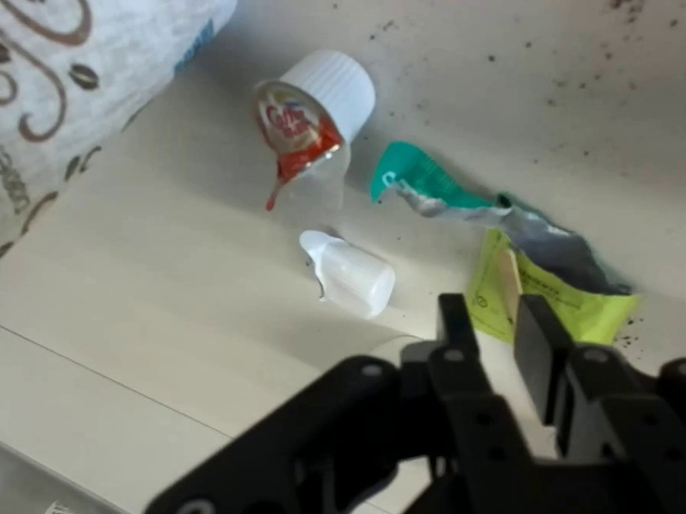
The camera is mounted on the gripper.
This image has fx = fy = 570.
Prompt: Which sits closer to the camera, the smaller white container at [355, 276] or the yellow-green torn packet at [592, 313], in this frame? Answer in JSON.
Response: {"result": "yellow-green torn packet"}

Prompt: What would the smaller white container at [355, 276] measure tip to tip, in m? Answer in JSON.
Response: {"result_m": 0.038}

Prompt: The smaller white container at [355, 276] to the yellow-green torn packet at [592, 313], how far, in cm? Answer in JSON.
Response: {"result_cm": 9.4}

